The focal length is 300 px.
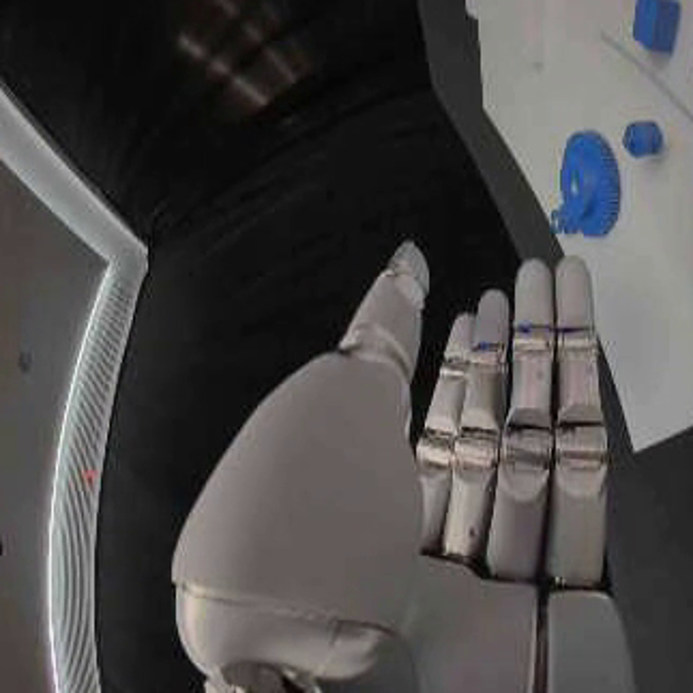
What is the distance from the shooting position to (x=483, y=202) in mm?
775

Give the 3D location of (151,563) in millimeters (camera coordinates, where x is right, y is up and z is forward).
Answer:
(-840, -685, 936)

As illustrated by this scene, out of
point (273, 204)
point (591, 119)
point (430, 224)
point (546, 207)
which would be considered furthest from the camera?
point (273, 204)

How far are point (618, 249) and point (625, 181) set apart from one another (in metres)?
0.040

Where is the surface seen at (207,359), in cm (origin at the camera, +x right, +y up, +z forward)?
(-52.8, -3.0, 104.7)

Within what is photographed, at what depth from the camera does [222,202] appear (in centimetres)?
129.9

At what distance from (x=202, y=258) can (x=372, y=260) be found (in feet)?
2.690

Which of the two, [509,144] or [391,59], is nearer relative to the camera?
[509,144]

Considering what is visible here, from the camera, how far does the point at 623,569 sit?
0.566ft

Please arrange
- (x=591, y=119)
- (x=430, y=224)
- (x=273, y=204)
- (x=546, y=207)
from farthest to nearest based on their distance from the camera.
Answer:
(x=273, y=204), (x=430, y=224), (x=546, y=207), (x=591, y=119)

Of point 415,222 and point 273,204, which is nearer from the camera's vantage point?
point 415,222

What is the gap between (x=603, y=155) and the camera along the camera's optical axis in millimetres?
123

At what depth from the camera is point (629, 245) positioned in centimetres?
12.5

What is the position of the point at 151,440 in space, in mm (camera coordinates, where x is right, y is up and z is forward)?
(-849, -299, 1086)

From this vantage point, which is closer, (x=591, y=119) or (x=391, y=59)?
(x=591, y=119)

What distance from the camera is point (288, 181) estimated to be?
1.140 meters

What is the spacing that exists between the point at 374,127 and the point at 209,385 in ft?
3.279

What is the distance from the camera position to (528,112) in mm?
214

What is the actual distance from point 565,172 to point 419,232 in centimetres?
70.5

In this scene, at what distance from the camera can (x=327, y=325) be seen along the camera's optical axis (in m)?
0.869

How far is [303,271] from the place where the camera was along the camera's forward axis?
3.177ft

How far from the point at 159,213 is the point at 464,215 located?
4.825 ft

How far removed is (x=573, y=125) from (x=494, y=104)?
0.570 ft
